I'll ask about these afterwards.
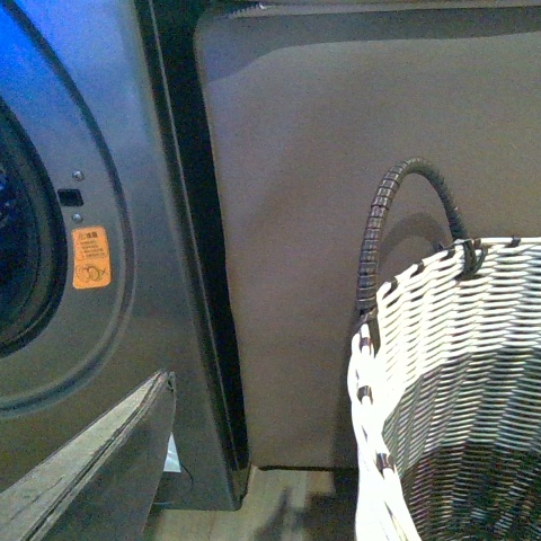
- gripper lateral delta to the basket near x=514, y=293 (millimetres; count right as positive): 168
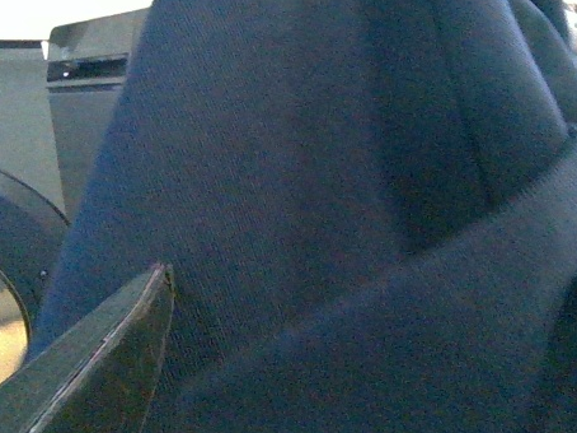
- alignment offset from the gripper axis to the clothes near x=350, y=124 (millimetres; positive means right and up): (-2, 18)
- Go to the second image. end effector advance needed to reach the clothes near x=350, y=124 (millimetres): 28
